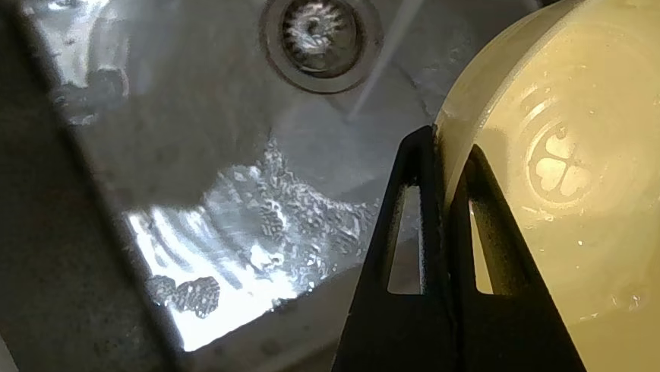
Q: What's the distance between the spot at pixel (157, 20) and the spot at pixel (215, 283)? Give it in millimetres.
A: 236
Q: Depth estimate for the spot at pixel (179, 346), please. Give it in millimetres.
A: 433
Q: Need depth of the spot at pixel (269, 172) from the camera. Give it in millimetres.
A: 458
Q: How far into the scene is the spot at pixel (133, 26), counting from the camera? Give it in millimetres.
A: 442
Q: Is the camera more than 1000 mm away from the spot at pixel (135, 188)? Answer yes or no.
A: no
Q: Any idea how far the spot at pixel (370, 95) is from the spot at pixel (179, 346)? Give it in millimetres.
A: 280
Q: Depth to the spot at pixel (370, 95), please. Give it in millimetres.
A: 477
